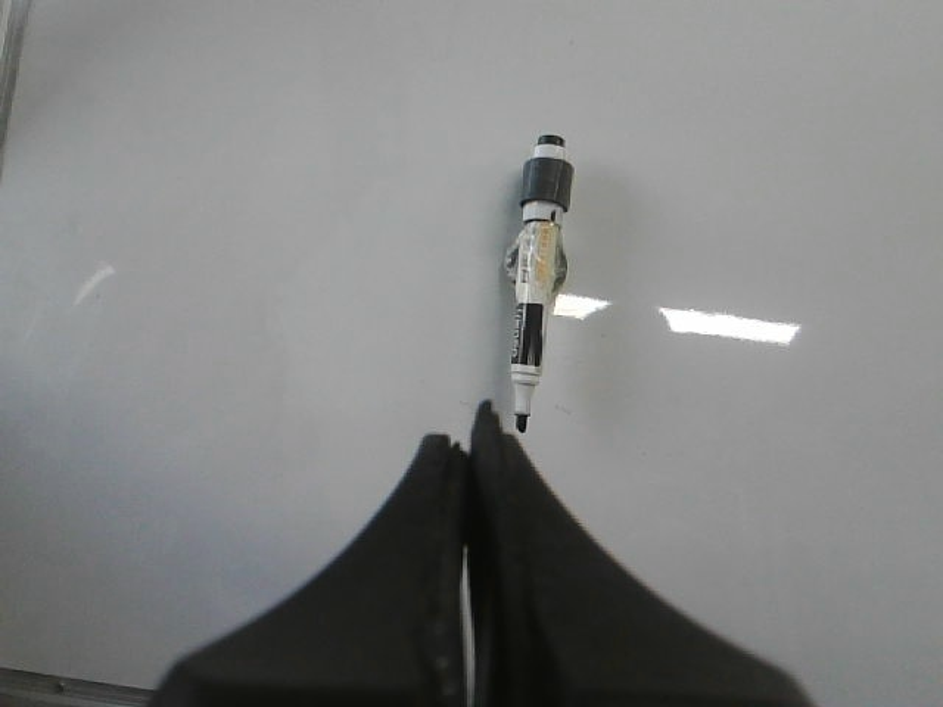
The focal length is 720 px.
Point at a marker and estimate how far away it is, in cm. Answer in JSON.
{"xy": [535, 264], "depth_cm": 33.9}
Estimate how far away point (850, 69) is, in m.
0.361
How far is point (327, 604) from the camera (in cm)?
6.9
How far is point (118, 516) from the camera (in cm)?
37.0
